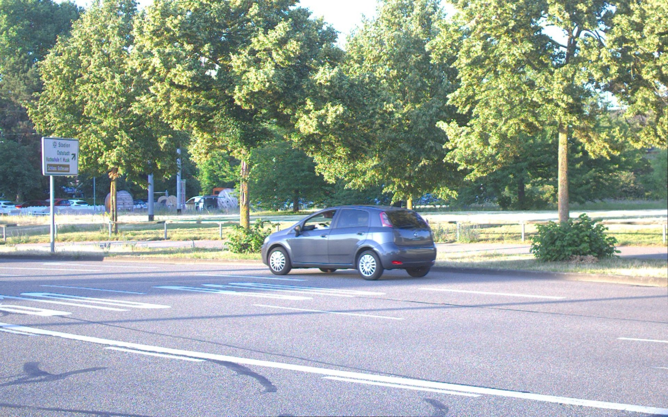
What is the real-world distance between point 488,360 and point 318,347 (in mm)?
1869

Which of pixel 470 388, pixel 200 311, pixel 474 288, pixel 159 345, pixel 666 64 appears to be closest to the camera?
pixel 470 388

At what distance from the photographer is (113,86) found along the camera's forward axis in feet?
143

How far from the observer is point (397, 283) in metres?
22.5

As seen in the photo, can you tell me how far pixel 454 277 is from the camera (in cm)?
2416

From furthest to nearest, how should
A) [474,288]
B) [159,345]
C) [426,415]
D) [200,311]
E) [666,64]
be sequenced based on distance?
[666,64], [474,288], [200,311], [159,345], [426,415]

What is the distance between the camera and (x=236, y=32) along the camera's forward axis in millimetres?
34406

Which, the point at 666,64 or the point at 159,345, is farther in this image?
the point at 666,64

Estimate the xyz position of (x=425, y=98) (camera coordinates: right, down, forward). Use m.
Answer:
(3.01, -3.41, 38.47)

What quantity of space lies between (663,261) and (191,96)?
45.2 feet

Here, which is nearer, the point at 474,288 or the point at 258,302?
the point at 258,302

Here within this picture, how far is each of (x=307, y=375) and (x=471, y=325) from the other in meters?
4.78

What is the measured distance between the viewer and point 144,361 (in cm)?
1117

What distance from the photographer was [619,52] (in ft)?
81.3

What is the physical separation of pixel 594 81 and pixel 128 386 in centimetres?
1785

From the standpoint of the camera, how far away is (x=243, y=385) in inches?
392

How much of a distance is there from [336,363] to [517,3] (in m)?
15.1

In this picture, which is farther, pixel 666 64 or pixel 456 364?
pixel 666 64

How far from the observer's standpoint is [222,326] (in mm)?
14501

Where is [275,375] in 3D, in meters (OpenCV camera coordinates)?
(-0.49, 1.48, 10.33)

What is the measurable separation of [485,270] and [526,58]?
4655mm

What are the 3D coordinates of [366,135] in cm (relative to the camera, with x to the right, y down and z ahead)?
(98, -193, 3348)

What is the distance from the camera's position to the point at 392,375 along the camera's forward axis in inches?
413
